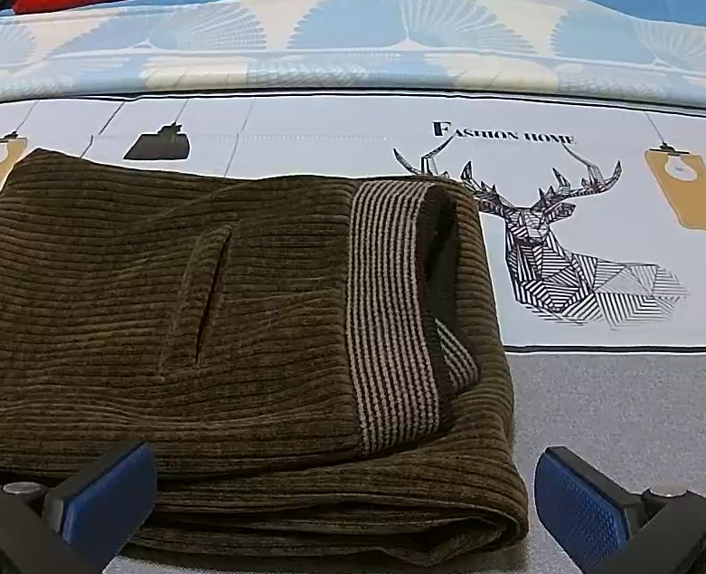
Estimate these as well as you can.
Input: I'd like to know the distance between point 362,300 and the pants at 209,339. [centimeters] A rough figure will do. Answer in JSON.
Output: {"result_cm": 7}
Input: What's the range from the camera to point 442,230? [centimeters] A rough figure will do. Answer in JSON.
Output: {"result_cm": 36}
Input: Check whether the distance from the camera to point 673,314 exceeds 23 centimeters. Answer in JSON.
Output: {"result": true}
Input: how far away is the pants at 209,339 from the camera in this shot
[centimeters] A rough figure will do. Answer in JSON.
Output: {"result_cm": 31}
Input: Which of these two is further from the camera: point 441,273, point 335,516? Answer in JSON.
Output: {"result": "point 441,273"}
